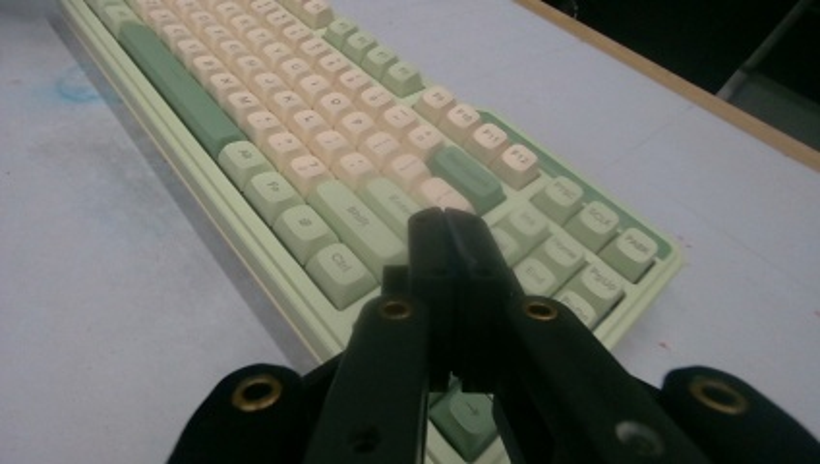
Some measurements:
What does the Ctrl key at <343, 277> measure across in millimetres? Roughly 22 mm.
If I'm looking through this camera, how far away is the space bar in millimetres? Roughly 197 mm.
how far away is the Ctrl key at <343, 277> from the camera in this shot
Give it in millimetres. Roughly 151 mm.
